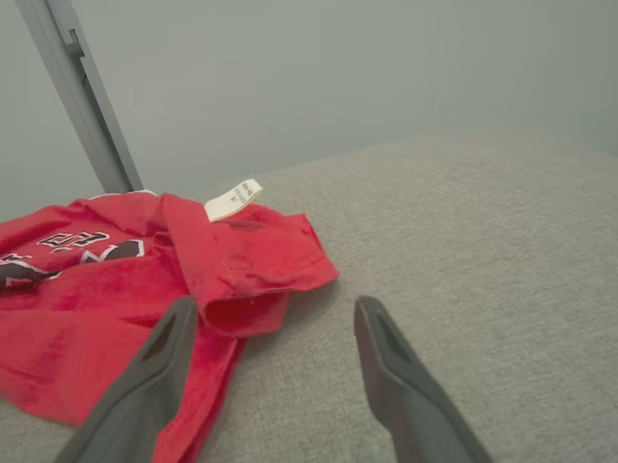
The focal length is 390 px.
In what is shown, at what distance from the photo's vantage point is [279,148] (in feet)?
2.193

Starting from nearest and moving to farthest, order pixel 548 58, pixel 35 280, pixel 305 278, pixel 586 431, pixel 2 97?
1. pixel 586 431
2. pixel 305 278
3. pixel 35 280
4. pixel 2 97
5. pixel 548 58

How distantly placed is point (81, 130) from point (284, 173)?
16.18 inches

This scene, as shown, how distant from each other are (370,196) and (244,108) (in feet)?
1.318

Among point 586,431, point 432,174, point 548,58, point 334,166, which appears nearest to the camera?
point 586,431

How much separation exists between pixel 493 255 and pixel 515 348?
65mm

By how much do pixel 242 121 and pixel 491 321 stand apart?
0.538 m

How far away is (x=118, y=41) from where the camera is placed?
545mm

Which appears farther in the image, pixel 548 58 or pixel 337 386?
pixel 548 58

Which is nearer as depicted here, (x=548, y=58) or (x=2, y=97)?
(x=2, y=97)

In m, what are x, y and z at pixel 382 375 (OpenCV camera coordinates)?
(0.015, 0.031, 0.082)

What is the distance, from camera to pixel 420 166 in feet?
1.096

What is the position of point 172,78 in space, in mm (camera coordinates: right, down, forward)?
(-203, -226, 583)

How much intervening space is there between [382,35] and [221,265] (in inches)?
22.67

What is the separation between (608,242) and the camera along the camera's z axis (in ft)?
0.716

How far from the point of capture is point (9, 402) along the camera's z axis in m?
0.150

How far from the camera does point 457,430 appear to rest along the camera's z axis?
6.8 centimetres

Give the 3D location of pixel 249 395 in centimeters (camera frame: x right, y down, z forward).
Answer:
(-2.4, 6.5, 14.8)

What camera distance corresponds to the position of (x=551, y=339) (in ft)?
0.543

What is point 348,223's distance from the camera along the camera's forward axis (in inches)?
10.20

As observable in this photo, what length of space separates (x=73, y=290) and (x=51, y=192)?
52.3 centimetres

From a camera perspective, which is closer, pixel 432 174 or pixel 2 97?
pixel 432 174

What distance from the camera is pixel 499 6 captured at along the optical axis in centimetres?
64.0
